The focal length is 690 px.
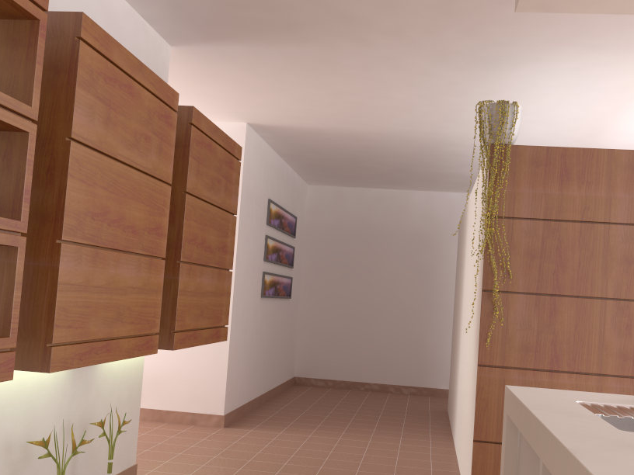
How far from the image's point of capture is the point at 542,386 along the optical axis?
11.7 feet

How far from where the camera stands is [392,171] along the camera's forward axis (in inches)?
291

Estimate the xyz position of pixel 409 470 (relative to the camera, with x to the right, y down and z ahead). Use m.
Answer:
(0.61, 1.54, 4.48)

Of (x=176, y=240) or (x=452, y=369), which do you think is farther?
(x=452, y=369)

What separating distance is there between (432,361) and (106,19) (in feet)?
19.8

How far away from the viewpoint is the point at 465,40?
3.62 meters

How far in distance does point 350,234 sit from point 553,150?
4.99m

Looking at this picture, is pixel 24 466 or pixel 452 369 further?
pixel 452 369

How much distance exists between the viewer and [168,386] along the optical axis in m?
5.65

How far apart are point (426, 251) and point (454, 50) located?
481 cm

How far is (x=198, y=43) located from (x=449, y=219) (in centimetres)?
503

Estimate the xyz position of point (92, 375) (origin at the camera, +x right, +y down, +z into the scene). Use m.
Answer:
(-1.07, 0.66, 3.33)

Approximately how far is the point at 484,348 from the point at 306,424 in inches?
105

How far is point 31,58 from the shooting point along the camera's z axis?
211 centimetres

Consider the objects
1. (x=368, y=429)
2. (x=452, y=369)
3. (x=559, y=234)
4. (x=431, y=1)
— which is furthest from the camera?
(x=452, y=369)

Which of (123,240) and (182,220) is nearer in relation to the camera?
(123,240)

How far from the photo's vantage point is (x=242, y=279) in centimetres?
590

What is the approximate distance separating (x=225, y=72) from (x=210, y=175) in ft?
3.36

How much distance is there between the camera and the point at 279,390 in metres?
7.60

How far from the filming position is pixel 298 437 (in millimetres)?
5344

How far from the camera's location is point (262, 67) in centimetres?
432

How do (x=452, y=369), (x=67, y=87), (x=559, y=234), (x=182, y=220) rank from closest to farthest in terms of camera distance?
(x=67, y=87) → (x=182, y=220) → (x=559, y=234) → (x=452, y=369)

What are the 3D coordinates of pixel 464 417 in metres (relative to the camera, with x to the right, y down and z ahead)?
(0.97, 1.18, 4.45)
